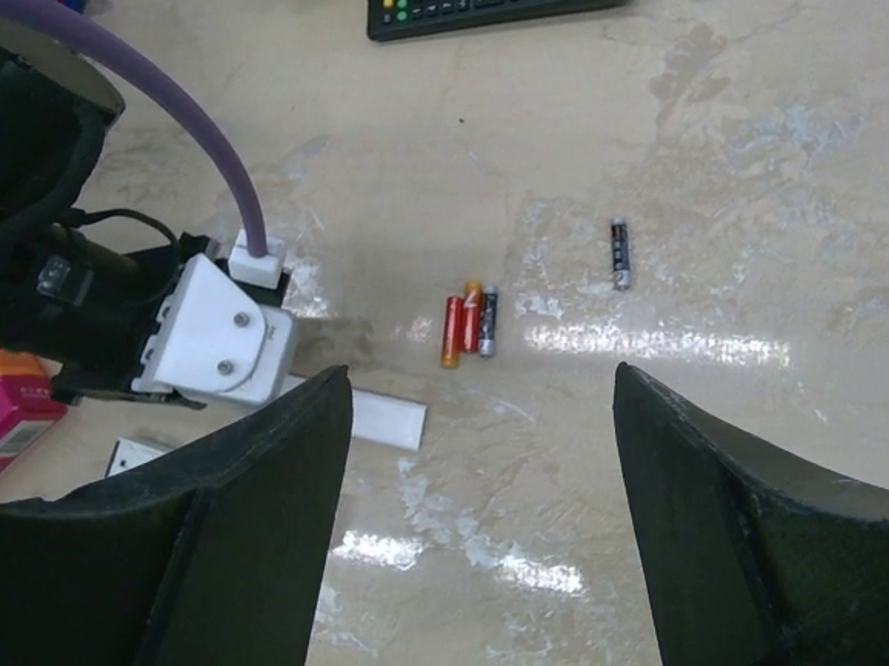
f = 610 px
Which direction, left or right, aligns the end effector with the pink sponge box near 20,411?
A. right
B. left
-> B. left
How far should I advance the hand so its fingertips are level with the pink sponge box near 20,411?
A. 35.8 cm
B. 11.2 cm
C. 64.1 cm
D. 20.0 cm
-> B. 11.2 cm
